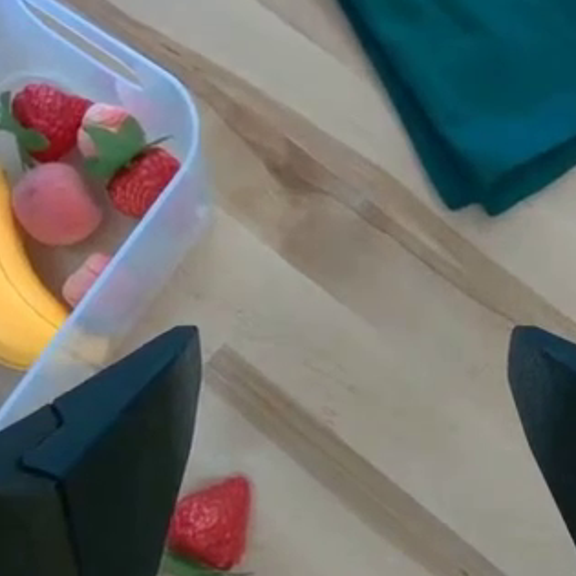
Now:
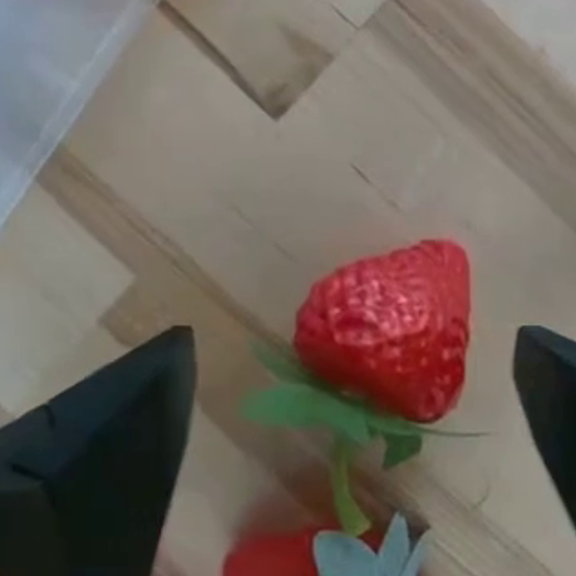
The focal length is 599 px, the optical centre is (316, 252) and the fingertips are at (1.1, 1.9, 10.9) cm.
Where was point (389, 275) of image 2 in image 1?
[203, 499]
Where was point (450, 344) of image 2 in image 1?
[229, 530]
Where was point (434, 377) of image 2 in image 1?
[221, 547]
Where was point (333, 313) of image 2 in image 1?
[177, 519]
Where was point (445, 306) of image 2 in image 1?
[227, 512]
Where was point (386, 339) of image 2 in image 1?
[197, 530]
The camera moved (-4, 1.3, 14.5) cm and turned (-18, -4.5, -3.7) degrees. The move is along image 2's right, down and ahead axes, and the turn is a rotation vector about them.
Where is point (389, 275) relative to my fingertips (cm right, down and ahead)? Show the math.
In image 1: (203, 499)
Lens distortion: small
With the camera's turn undone = (203, 499) rotated by (18, 4.5, 3.7) degrees = (249, 291)
Disparity in x = 249 - 389 = -140 px
Pixels from centre = 249 - 316 = -67 px
Depth = (focal length × move right - pixels from centre × move ahead) / disparity = (599 × (-4) - (-67) × 14.5) / (-140) = (-2396 - (-971.5)) / (-140) = -1424.5 / (-140) = 10.2 cm
Right of the camera = (x - centre x) × depth / focal length = (389 - 316) × 10.2 / 599 = 1.2 cm
Down from the camera = (y - centre y) × depth / focal length = (275 - 252) × 10.2 / 599 = 0.4 cm
Offset = (right, down, depth) - fingertips = (1.2, 0.4, 10.2) - (1.1, 1.9, 10.9) = (0.1, -1.5, -0.7) cm
Between the fingers? maybe
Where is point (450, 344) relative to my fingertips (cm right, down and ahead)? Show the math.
In image 1: (229, 530)
Lens distortion: small
With the camera's turn undone = (229, 530) rotated by (18, 4.5, 3.7) degrees = (272, 319)
Disparity in x = 272 - 450 = -178 px
Pixels from centre = 272 - 316 = -44 px
Depth = (focal length × move right - pixels from centre × move ahead) / disparity = (599 × (-4) - (-44) × 14.5) / (-178) = (-2396 - (-638)) / (-178) = -1758 / (-178) = 9.9 cm
Right of the camera = (x - centre x) × depth / focal length = (450 - 316) × 9.9 / 599 = 2.2 cm
Down from the camera = (y - centre y) × depth / focal length = (344 - 252) × 9.9 / 599 = 1.5 cm
Offset = (right, down, depth) - fingertips = (2.2, 1.5, 9.9) - (1.1, 1.9, 10.9) = (1.1, -0.4, -1.0) cm
Between the fingers? yes
